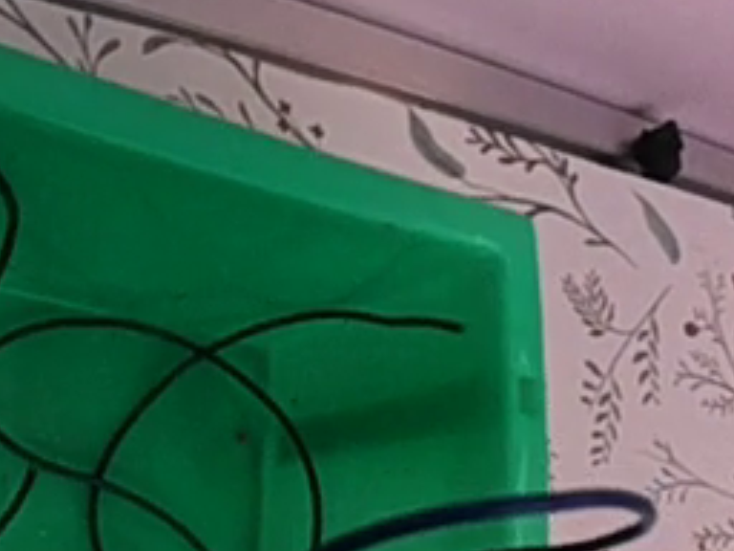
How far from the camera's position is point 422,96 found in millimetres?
305

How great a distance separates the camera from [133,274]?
18.0 cm

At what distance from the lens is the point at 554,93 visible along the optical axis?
353 mm

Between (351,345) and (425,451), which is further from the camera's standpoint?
(351,345)

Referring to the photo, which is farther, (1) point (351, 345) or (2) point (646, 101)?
(2) point (646, 101)

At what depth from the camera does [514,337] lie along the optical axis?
0.171m

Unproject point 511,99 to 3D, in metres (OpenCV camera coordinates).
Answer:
(0.051, -0.061, 0.336)

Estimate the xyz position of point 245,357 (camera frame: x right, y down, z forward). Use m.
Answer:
(-0.027, 0.019, 0.220)

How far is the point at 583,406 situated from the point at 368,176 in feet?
0.528

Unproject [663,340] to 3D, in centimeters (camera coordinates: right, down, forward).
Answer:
(10.2, 2.4, 32.8)

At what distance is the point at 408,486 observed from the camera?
0.184 m

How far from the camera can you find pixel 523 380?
172 millimetres

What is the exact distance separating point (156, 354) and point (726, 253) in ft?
0.812

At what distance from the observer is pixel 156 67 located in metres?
0.235

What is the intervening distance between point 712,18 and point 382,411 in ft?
0.687

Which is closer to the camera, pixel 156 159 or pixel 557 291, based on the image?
pixel 156 159

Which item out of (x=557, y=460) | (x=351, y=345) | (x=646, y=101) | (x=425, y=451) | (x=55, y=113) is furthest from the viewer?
(x=646, y=101)

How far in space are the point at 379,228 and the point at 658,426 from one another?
190 mm

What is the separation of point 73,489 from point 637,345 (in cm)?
19.8

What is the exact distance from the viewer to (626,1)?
30.9cm

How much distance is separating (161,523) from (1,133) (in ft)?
0.339

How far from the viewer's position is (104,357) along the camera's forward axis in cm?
20.1

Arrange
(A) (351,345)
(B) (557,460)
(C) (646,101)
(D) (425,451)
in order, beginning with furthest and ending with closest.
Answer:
(C) (646,101) > (B) (557,460) > (A) (351,345) > (D) (425,451)
